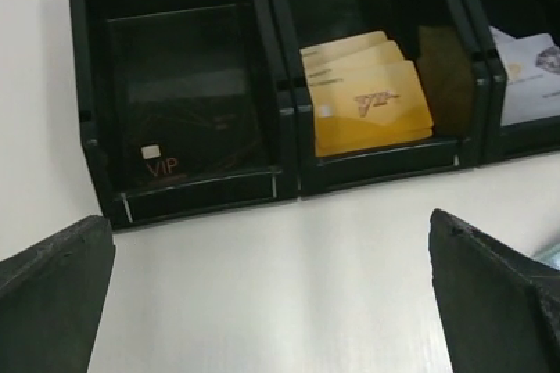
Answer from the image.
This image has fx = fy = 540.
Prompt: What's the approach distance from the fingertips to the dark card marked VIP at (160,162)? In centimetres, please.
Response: The forward distance from the fingertips along the gripper's pointing direction to the dark card marked VIP at (160,162) is 14.9 centimetres.

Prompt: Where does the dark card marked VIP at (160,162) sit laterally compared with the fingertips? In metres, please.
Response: The side offset from the fingertips to the dark card marked VIP at (160,162) works out to 0.073 metres left.

